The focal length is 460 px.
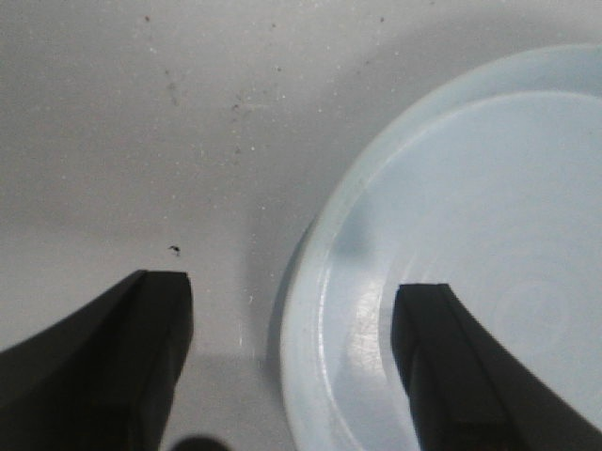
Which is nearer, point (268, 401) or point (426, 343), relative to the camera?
point (426, 343)

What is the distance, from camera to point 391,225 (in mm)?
157

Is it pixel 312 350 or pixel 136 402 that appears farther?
pixel 312 350

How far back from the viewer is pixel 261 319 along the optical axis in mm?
156

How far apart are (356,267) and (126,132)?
0.282 ft

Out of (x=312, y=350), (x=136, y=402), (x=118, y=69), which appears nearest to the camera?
(x=136, y=402)

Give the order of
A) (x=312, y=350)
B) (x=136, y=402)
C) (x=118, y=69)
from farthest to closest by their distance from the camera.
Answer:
(x=312, y=350), (x=118, y=69), (x=136, y=402)

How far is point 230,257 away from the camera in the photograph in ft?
0.498

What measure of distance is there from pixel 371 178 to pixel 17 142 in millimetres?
109

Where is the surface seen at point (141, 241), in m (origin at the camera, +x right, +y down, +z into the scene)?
(-0.051, 0.012, 0.147)

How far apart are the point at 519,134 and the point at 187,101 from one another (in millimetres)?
111

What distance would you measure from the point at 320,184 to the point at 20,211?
3.64 inches

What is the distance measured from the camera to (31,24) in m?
0.134

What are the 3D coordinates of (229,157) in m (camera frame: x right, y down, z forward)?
(-0.023, -0.015, 0.147)

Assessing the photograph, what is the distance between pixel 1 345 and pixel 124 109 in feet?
0.273

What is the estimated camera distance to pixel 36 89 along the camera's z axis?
0.449ft

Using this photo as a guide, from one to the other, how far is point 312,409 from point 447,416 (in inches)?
3.91

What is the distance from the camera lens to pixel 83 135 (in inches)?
5.52

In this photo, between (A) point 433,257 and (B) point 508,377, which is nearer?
(B) point 508,377

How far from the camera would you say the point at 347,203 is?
154 mm

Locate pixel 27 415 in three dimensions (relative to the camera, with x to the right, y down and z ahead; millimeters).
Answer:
(-37, 29, 63)

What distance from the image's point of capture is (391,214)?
15.7 cm

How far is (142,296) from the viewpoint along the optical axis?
10.1cm
